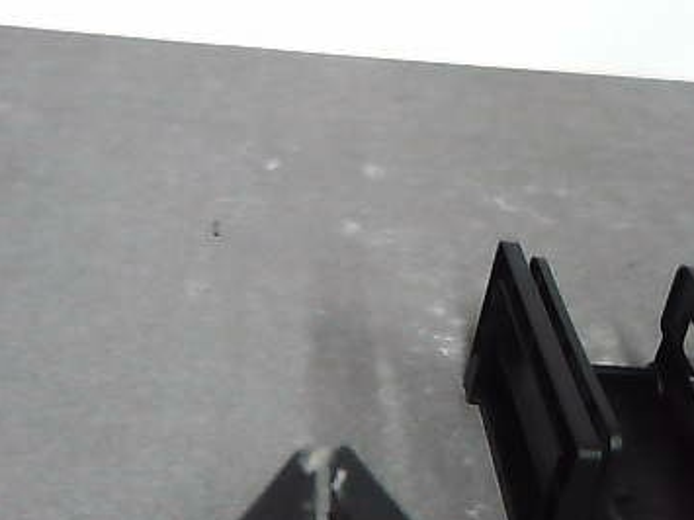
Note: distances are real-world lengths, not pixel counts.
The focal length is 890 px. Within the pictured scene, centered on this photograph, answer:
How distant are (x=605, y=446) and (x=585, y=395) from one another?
0.072 feet

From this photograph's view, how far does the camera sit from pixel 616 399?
387 millimetres

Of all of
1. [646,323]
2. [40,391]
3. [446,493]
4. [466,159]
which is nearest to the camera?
[446,493]

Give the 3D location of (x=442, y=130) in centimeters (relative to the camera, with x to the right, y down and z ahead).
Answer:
(6.7, -9.1, 62.2)

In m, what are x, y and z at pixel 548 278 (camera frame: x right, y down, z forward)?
(0.076, 0.007, 0.338)

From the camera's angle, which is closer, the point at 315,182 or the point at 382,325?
the point at 382,325

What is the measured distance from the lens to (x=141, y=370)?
382 millimetres

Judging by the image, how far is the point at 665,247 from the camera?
51.8 cm

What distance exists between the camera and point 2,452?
336 millimetres

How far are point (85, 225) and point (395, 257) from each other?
16.8 cm

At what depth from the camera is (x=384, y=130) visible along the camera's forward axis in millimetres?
612

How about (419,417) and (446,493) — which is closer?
(446,493)

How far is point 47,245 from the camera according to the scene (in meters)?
0.45

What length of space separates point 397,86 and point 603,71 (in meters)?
0.18

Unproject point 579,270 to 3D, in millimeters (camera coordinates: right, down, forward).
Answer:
(127, 6, 488)

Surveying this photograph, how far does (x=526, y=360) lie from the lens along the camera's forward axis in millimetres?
319

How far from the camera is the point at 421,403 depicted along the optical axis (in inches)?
15.11

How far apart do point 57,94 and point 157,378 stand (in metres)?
0.30

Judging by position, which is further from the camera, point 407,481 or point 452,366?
point 452,366

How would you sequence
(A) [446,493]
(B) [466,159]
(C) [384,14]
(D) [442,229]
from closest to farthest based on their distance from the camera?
(A) [446,493]
(D) [442,229]
(B) [466,159]
(C) [384,14]

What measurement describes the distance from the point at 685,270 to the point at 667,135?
12.77 inches

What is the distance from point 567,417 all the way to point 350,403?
0.412 feet

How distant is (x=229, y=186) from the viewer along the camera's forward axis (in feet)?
1.72
